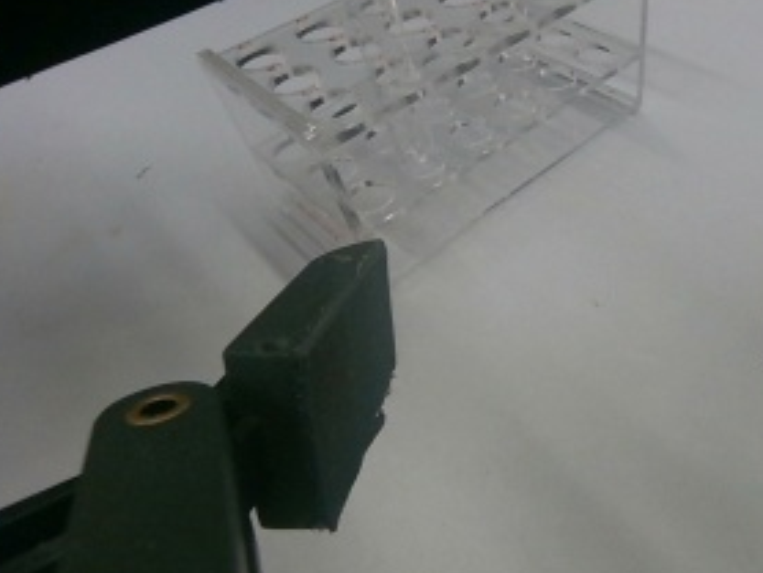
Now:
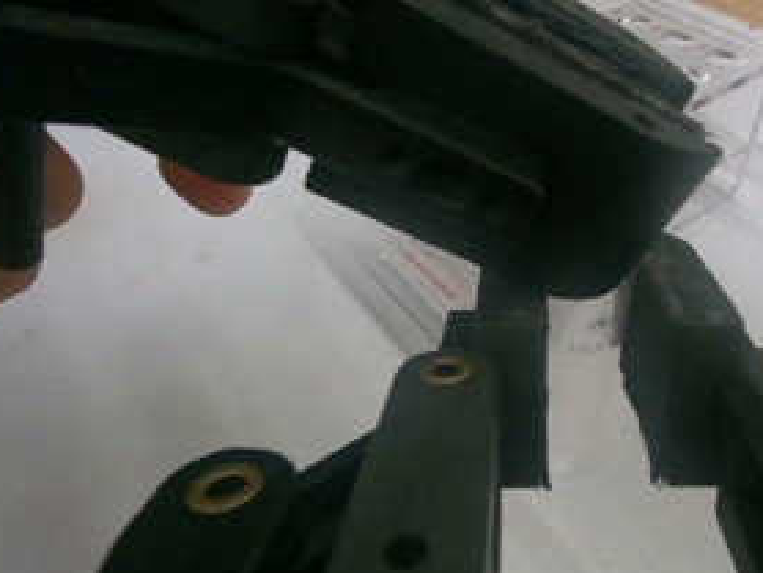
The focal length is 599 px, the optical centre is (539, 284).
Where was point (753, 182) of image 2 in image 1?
[658, 93]
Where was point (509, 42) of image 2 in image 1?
moved
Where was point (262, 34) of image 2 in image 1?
moved
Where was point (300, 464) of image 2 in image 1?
hidden
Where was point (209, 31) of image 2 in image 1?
moved
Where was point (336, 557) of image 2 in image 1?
on the gripper
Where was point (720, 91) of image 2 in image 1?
out of view
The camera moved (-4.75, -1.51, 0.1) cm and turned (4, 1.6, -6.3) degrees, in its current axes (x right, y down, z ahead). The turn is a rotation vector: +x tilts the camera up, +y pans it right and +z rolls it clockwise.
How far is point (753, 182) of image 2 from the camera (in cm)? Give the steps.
Same point in image 1: (658, 93)
Lens distortion: small
Corrected for the turn = (658, 93) rotated by (-4, -1.6, 6.3) degrees = (656, 152)
Shift in x = 656 - 753 = -97 px
Pixels from centre = 656 - 539 = 117 px
Depth = (focal length * move right - pixels from centre * move ahead) / shift = (599 * (-4.75) - 117 * 0.1) / (-97) = (-2845.25 - 11.7) / (-97) = -2856.95 / (-97) = 29.5 cm
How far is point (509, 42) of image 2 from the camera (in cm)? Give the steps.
Same point in image 1: it moved, so can't triangulate
Depth ≈ 8.2 cm
